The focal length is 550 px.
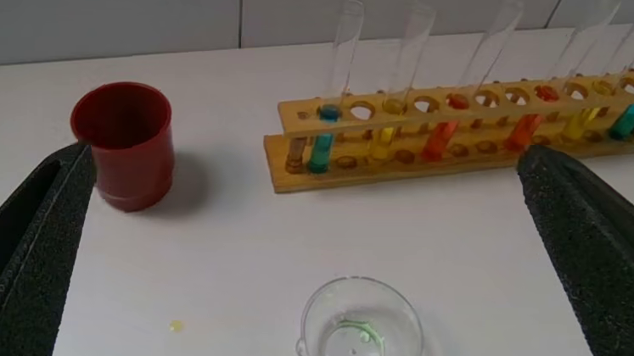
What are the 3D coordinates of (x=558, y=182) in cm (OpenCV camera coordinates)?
(4.7, 0.1, 11.2)

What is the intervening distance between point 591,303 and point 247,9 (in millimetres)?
567

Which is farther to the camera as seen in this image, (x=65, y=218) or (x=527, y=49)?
(x=527, y=49)

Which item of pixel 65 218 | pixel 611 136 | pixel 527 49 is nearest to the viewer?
pixel 65 218

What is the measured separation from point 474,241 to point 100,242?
32.6cm

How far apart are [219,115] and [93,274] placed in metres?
0.203

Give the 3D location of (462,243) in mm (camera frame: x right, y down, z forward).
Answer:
(127, 58, 497)

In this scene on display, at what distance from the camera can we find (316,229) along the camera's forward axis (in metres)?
0.486

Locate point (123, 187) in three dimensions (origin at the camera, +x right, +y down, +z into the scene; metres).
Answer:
(-0.165, 0.008, 0.453)

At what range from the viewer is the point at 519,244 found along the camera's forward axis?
505mm

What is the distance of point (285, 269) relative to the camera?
45.8cm

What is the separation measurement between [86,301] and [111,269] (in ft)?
0.108

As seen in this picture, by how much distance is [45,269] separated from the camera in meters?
0.090

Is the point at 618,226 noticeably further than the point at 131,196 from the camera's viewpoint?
No

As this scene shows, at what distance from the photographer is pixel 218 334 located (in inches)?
16.42

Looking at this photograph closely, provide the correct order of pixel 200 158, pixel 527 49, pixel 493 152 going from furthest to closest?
pixel 527 49
pixel 493 152
pixel 200 158

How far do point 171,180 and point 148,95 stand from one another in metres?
0.081

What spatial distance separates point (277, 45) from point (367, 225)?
276 millimetres

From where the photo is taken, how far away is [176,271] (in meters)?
0.443

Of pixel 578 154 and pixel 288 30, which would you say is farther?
pixel 288 30

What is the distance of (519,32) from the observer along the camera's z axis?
71.5cm

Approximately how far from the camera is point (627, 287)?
9.1 centimetres

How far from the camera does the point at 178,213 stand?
47.7 cm
